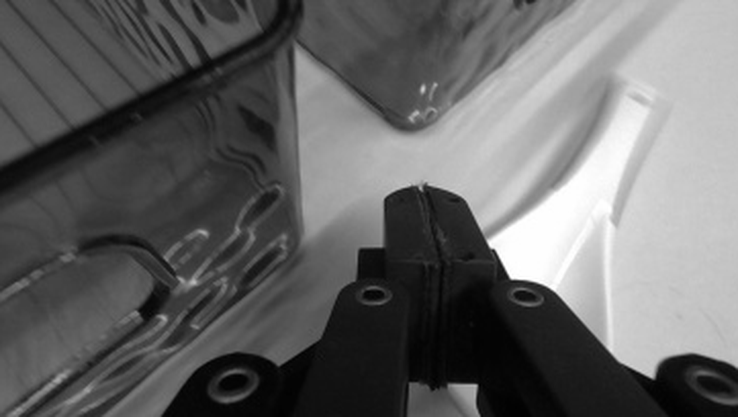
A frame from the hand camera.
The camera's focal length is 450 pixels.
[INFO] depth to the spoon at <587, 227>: 13 cm
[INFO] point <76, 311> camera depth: 7 cm
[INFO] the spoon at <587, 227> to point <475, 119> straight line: 5 cm
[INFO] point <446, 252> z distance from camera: 8 cm
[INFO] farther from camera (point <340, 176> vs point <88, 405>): point <340, 176>
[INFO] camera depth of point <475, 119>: 15 cm
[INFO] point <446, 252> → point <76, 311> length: 6 cm
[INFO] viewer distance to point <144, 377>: 10 cm
